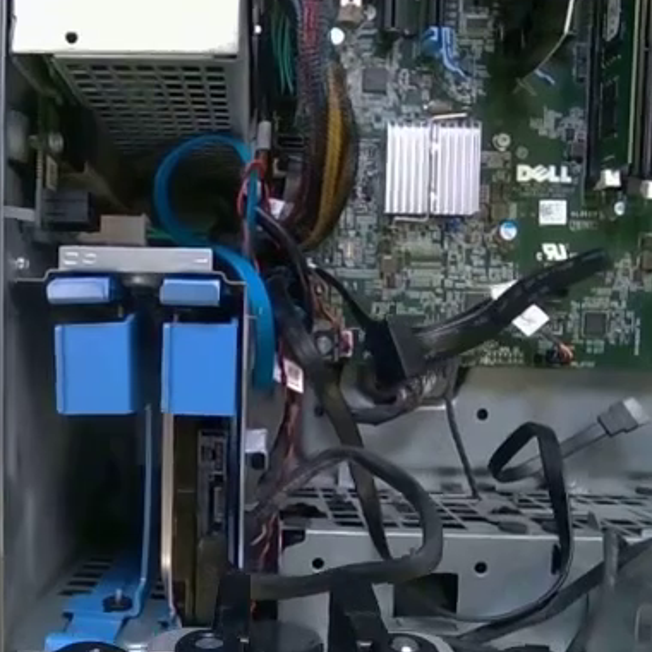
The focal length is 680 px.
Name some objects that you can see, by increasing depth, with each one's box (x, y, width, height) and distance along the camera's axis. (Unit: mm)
black cable: [269, 281, 122, 278], 228 mm
blue flat cable: [153, 134, 123, 257], 234 mm
black cable: [256, 208, 60, 113], 247 mm
black cable: [434, 422, 141, 204], 257 mm
silver heat sink: [384, 122, 98, 94], 312 mm
black cable: [499, 398, 150, 86], 318 mm
black cable: [352, 381, 72, 45], 319 mm
black cable: [414, 249, 197, 113], 321 mm

